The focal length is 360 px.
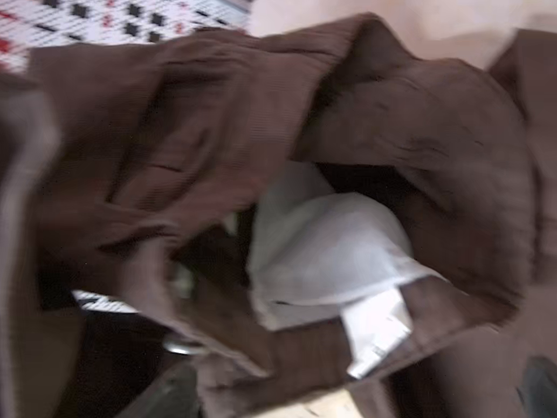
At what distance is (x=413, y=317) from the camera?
0.18 m

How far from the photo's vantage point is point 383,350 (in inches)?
7.12

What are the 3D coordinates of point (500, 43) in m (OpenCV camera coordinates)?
(0.153, -0.107, 0.220)

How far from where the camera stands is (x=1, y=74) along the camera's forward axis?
0.13m

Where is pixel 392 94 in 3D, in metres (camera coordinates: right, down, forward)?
(0.072, -0.067, 0.214)

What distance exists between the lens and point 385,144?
223 millimetres

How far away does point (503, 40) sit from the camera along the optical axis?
218mm

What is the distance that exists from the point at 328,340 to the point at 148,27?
0.64 metres

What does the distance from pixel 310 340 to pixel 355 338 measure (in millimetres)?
23

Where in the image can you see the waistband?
[295,366]

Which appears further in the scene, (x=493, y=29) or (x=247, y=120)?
(x=493, y=29)

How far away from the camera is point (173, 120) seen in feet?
0.73

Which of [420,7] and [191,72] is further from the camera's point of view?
[420,7]

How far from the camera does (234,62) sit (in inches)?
8.68

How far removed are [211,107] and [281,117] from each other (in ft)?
0.14

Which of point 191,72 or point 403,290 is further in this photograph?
point 191,72

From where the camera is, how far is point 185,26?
0.70 meters

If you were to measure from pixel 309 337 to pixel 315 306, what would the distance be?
0.02 m
